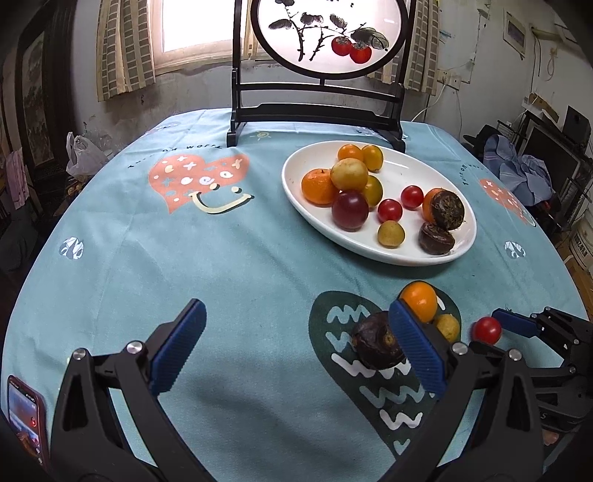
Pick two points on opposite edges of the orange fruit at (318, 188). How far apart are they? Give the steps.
Real size ≈ 4.2 cm
Edges: (311, 170), (326, 205)
Apparent size = √((326 - 311)² + (205 - 170)²) = 38 px
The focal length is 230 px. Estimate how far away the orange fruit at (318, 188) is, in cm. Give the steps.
Distance from the camera = focal length · real size / apparent size = 230 · 4.2 / 38 = 25.4 cm
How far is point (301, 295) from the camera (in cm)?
18.0
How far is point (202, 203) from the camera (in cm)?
25.2
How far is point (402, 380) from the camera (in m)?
0.131
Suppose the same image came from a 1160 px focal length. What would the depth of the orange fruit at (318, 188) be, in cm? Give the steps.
Distance from the camera = focal length · real size / apparent size = 1160 · 4.2 / 38 = 128.2 cm
